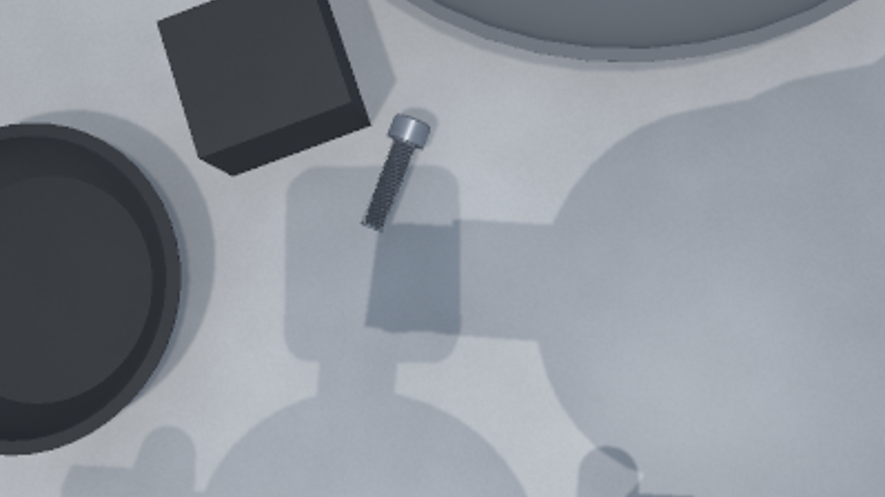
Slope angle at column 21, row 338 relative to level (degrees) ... 0
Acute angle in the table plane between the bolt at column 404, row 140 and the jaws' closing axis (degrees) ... 71
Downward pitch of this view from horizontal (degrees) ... 82
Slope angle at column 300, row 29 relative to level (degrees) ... 0
